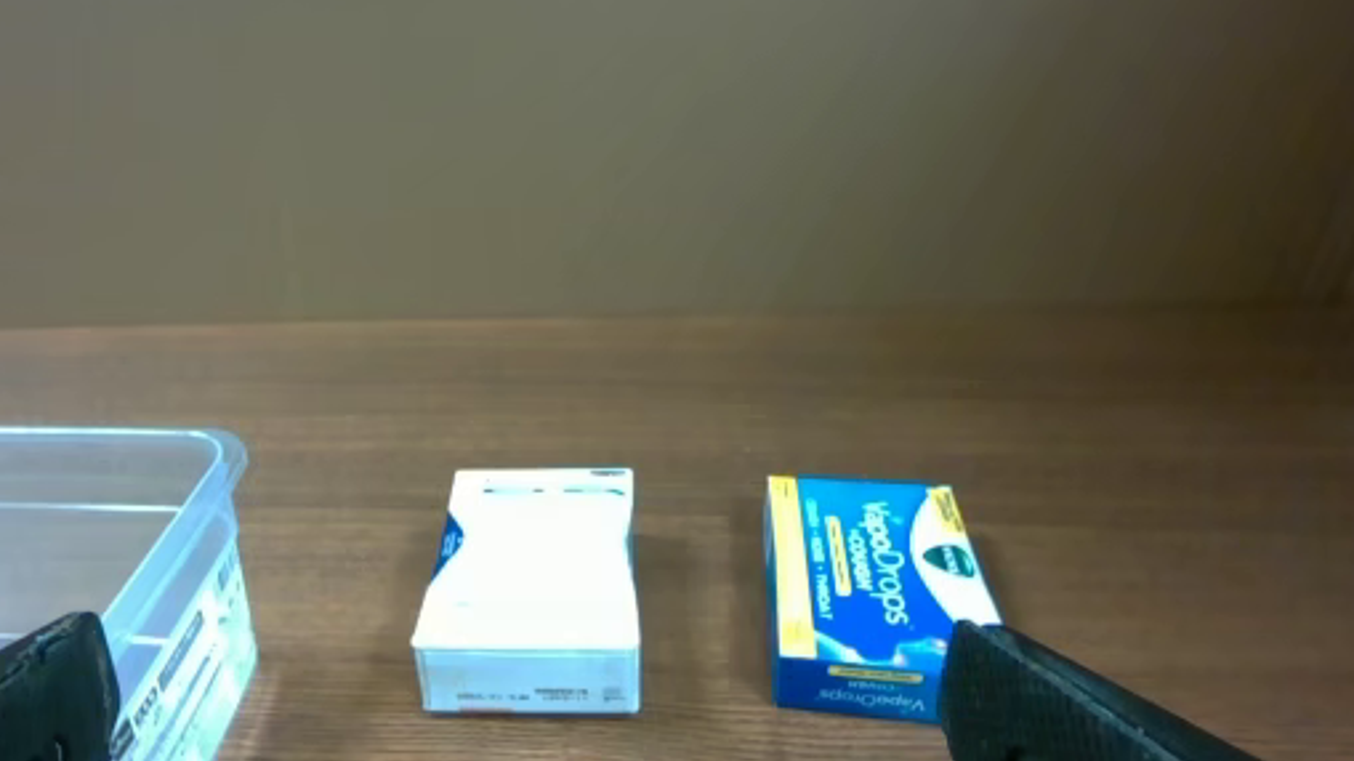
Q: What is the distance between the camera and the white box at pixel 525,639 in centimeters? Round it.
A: approx. 30 centimeters
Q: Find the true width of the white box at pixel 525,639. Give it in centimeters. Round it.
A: approx. 8 centimeters
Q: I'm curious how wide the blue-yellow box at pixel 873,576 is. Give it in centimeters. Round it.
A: approx. 8 centimeters
